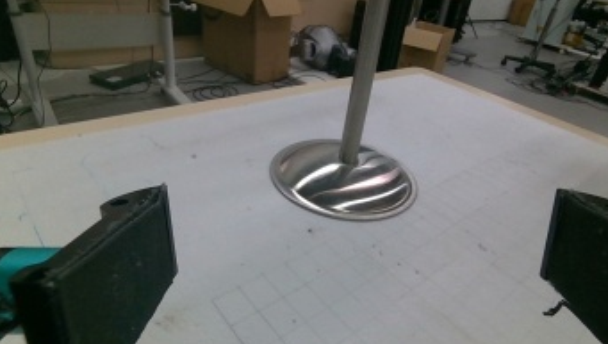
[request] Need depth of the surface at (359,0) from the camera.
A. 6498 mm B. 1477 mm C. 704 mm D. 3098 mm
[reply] D.
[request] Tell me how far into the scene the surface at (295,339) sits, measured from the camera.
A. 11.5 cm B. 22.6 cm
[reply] B.
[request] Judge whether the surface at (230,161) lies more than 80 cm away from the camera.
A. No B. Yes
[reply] A.
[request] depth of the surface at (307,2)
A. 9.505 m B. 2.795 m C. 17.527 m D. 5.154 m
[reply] B.
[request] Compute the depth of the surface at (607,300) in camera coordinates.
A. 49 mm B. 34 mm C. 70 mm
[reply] C.
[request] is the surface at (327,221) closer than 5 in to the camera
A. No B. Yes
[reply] A.
